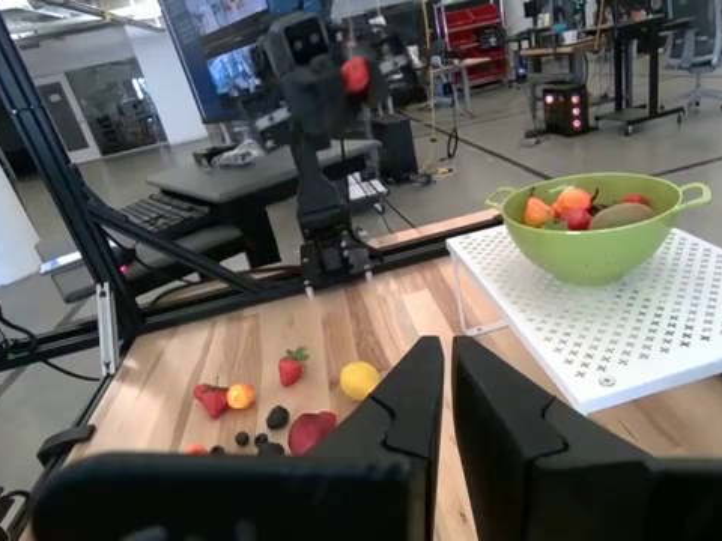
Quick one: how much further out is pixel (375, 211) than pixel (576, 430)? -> 358.8 centimeters
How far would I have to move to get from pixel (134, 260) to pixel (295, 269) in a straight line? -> 35.2 centimeters
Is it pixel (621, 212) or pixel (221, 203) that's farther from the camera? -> pixel (221, 203)
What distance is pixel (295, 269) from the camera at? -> 92.8 centimeters
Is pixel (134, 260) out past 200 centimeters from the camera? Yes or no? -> no
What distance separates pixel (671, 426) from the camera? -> 43.5 centimeters
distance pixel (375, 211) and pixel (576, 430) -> 361.8 centimeters
